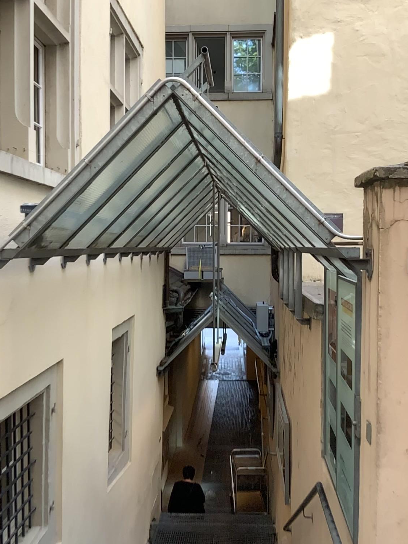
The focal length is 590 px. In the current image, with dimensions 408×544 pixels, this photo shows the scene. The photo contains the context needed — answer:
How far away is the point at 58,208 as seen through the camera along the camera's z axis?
2.93 metres

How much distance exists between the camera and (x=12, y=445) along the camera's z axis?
12.3 feet

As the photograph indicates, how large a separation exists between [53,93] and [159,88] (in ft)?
6.18

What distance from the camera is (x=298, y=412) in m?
4.95

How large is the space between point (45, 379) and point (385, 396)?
85.4 inches

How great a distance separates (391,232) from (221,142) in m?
0.99

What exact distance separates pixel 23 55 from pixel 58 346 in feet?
6.31

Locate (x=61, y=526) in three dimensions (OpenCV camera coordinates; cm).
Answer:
(-105, 187, 434)

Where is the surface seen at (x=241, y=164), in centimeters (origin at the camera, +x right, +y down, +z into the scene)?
(19, -54, 294)

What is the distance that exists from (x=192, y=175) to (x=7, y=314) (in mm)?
1826

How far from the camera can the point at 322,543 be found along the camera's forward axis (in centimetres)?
397

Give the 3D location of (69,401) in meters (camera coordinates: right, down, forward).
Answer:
(-1.03, 0.99, 4.53)

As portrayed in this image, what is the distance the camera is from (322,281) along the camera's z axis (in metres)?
4.36

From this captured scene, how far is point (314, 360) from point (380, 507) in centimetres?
200

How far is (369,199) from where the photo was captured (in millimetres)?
2410

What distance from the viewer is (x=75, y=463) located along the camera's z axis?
4.74m

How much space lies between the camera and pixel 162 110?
9.96 ft

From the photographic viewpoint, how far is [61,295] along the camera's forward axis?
4.11 metres
